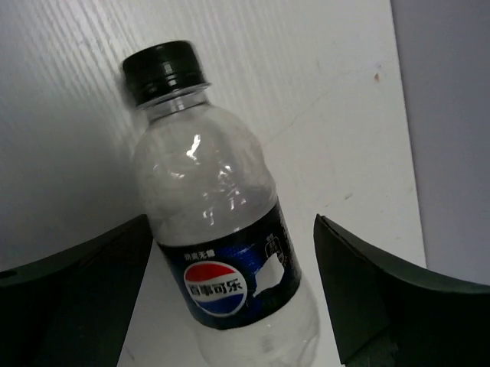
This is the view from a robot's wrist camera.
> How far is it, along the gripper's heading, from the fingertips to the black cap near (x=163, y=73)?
It's 2cm.
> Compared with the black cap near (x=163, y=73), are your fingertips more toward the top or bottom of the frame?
The fingertips are nearer the bottom of the frame than the black cap near (x=163, y=73).
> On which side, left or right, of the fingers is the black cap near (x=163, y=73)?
I'd say left.
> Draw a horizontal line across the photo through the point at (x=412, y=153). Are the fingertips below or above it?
In the photo, the fingertips are below the point at (x=412, y=153).
